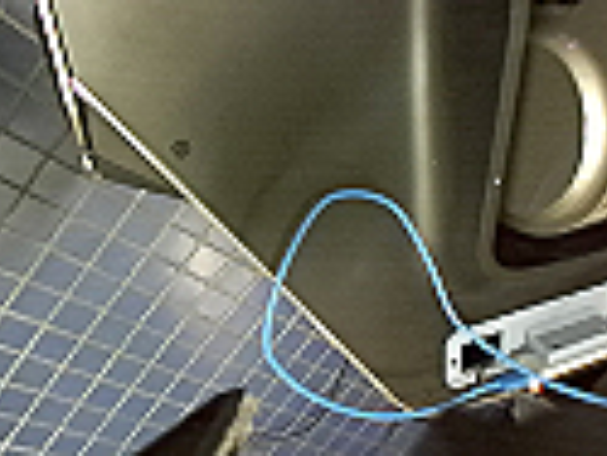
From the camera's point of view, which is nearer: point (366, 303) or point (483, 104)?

Should be point (483, 104).

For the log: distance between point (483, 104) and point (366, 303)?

14.7 centimeters

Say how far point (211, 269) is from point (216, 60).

Best guess: 43.6 centimeters.

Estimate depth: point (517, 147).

Point (517, 147) sits about 25.5 centimeters away.

